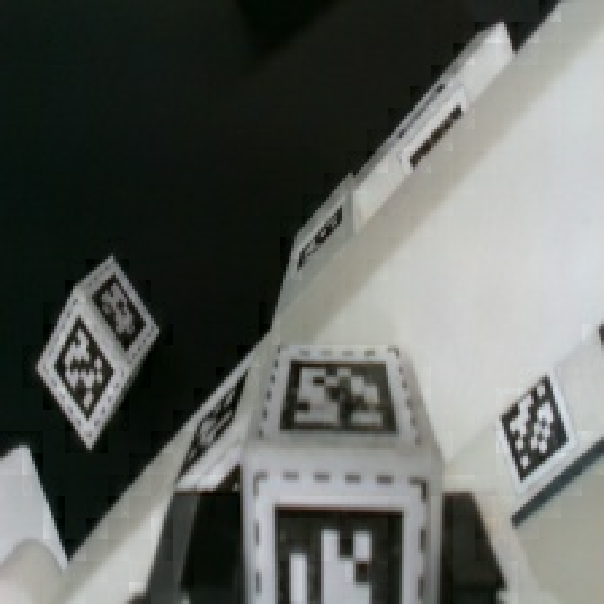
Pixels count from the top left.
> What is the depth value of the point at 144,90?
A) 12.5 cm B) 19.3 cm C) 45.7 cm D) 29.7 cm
B) 19.3 cm
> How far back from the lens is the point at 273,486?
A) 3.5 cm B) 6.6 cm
B) 6.6 cm
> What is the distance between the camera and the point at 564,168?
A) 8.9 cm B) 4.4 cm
A) 8.9 cm
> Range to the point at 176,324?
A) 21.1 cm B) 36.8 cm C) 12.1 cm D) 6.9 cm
A) 21.1 cm
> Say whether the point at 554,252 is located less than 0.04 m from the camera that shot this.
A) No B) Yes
A) No
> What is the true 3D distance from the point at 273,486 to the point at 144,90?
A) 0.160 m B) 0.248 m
A) 0.160 m
